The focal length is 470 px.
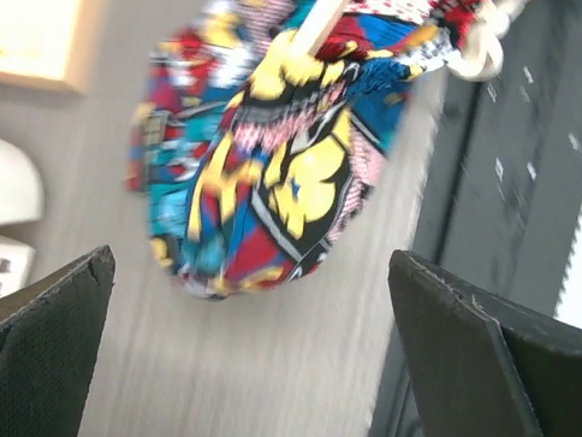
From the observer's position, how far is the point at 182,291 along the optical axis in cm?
43.9

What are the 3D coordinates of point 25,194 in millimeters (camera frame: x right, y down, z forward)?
(-240, -22, 413)

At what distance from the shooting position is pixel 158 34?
1.480 feet

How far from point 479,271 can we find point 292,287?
0.163m

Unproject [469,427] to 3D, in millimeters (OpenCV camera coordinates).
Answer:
(36, 42, 98)

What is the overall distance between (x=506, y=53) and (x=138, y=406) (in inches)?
18.38

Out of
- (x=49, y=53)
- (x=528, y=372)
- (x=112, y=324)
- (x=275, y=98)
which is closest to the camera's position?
(x=528, y=372)

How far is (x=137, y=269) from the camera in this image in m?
0.443

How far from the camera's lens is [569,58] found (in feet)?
1.380

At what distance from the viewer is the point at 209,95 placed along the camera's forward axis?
410mm

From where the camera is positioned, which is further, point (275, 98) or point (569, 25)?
point (569, 25)

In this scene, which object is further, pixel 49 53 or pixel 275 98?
pixel 49 53

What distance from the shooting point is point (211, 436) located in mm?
432

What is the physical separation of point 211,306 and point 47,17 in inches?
13.12

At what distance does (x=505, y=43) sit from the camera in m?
0.429

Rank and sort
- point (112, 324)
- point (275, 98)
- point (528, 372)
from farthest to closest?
point (112, 324) → point (275, 98) → point (528, 372)

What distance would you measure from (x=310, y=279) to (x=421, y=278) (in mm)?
311

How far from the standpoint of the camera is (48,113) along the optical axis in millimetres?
456

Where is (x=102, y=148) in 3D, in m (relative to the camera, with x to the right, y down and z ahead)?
(-0.184, -0.068, 0.450)

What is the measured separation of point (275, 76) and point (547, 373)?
0.403 feet

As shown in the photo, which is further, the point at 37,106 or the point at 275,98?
the point at 37,106

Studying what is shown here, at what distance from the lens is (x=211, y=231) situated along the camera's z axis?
0.640ft

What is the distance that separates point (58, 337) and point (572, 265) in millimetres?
426
